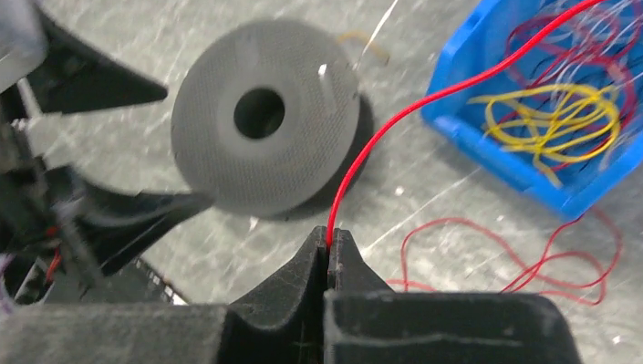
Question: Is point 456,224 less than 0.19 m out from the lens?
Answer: No.

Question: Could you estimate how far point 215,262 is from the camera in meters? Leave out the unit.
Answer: 0.446

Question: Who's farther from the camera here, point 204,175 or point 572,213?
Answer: point 204,175

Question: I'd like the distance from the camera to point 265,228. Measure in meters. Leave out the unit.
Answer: 0.434

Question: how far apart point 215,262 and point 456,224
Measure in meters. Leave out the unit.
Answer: 0.262

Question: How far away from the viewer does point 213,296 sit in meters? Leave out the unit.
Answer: 0.439

